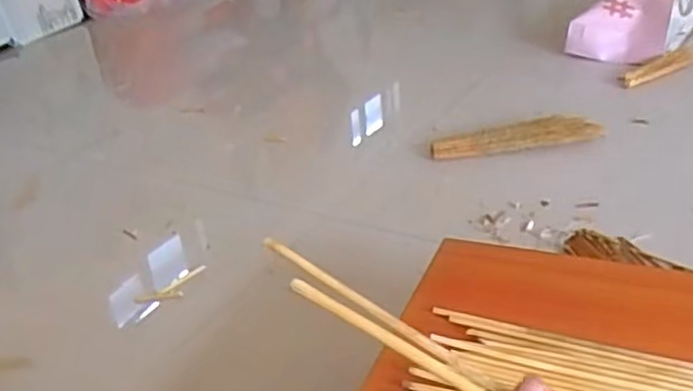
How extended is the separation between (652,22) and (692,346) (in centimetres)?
141.3

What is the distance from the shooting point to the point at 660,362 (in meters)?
0.725

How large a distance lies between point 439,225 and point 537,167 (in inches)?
11.21

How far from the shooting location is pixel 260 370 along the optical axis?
4.124 ft

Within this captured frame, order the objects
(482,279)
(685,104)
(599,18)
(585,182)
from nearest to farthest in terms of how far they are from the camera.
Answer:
1. (482,279)
2. (585,182)
3. (685,104)
4. (599,18)

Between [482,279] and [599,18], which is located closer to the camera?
[482,279]

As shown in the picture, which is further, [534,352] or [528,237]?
[528,237]

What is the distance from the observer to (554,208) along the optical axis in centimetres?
138.5

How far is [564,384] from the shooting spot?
704 millimetres

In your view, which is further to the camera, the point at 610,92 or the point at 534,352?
the point at 610,92

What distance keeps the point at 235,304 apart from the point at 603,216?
735mm

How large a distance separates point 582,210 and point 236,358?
2.404ft

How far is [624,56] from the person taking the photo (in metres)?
1.955

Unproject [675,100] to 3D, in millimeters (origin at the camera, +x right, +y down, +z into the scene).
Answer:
(824, -237, 1723)

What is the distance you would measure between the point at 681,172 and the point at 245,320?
3.091 ft

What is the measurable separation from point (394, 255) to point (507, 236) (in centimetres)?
22.4

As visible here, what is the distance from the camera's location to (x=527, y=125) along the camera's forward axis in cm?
160.3

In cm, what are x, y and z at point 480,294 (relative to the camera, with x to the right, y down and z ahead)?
(16.8, 12.4, 86.4)

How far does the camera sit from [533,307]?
0.843 m

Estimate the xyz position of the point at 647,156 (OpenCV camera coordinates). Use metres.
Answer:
(0.655, -0.084, 1.496)

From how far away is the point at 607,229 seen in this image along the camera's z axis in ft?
4.286

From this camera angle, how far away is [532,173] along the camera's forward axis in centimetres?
149.3

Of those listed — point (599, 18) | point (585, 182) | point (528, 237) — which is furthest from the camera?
point (599, 18)
